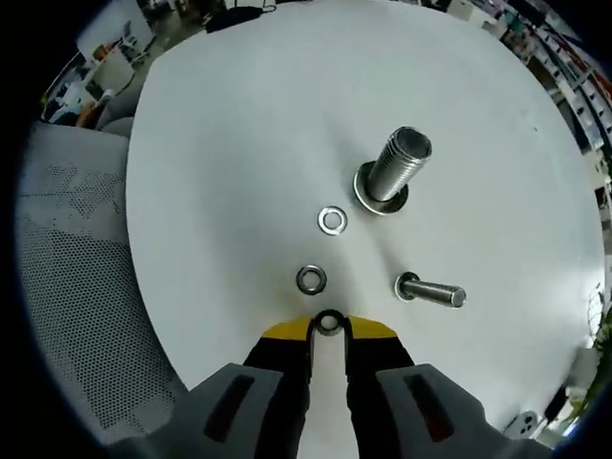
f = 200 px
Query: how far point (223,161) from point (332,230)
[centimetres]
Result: 10.2 cm
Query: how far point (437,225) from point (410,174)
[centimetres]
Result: 7.1 cm
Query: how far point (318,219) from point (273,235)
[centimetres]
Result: 3.2 cm
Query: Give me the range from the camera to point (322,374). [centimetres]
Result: 11.6 cm
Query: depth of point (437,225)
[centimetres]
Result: 13.4 cm
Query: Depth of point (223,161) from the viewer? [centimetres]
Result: 14.2 cm
